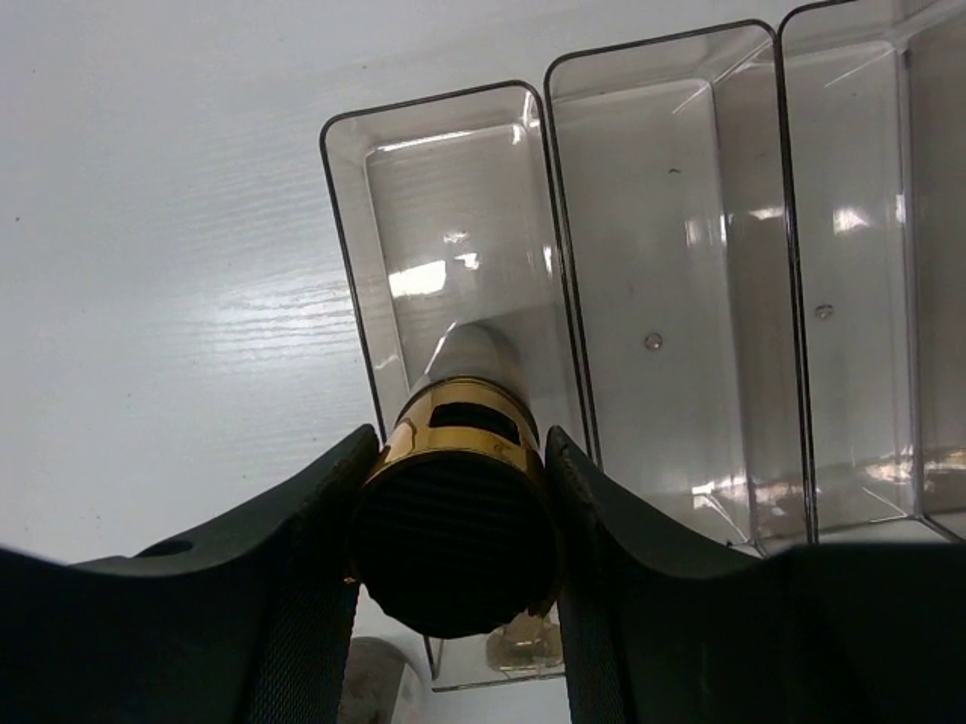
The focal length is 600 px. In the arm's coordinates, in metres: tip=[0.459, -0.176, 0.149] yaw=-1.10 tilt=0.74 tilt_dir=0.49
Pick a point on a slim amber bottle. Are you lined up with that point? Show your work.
Slim amber bottle: pixel (453, 560)
Going straight down, the gripper lands at: (458, 433)
Gap right in the picture ~ 0.001 m
Gap up in the picture ~ -0.013 m
Picture right, in the arm's axes = (cos(yaw), sin(yaw)) = (cos(-1.10), sin(-1.10)) = (0.454, -0.891)
Picture up, in the arm's axes = (-sin(yaw), cos(yaw)) = (0.891, 0.454)
Move = gap right * picture right + gap up * picture up = 0.001 * (0.454, -0.891) + (-0.013) * (0.891, 0.454) = (-0.011, -0.007) m
Target = tip + move = (0.459, -0.176) + (-0.011, -0.007) = (0.448, -0.183) m
Length of the move = sqrt((-0.011)**2 + (-0.007)**2) = 0.013 m
Lined up (within 0.02 m)? 0.013 < 0.02, so yes
